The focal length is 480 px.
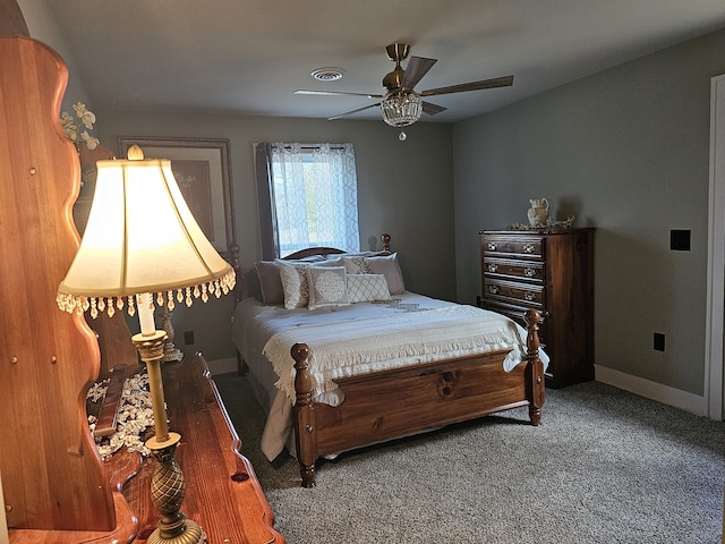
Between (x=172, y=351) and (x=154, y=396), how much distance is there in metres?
1.60

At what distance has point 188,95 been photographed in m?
3.71

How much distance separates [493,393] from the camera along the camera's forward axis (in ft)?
9.78

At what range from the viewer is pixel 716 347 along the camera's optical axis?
300 cm

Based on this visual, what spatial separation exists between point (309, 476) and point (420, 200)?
3.48 metres

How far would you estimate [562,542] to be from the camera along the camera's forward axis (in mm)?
1977

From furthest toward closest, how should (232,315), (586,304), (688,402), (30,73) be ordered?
1. (232,315)
2. (586,304)
3. (688,402)
4. (30,73)

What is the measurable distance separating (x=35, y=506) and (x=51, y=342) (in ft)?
1.06

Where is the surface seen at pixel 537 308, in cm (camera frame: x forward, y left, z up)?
(376, -137, -29)

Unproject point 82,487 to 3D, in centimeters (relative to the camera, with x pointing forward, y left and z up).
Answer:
(94, 55, -42)

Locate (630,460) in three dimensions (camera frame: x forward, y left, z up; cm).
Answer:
(260, -145, -102)

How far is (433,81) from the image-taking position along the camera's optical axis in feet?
11.8

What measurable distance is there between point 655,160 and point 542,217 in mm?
902

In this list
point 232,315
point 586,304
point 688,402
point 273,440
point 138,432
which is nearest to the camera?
point 138,432

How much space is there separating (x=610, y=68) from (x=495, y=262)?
5.56 feet

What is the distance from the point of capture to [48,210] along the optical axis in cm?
88

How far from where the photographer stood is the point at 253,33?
2557 millimetres

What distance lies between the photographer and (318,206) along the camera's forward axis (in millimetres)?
4758

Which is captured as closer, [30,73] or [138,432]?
[30,73]

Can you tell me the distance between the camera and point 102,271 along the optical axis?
81 centimetres

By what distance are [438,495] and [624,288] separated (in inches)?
88.0

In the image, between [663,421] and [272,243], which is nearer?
[663,421]
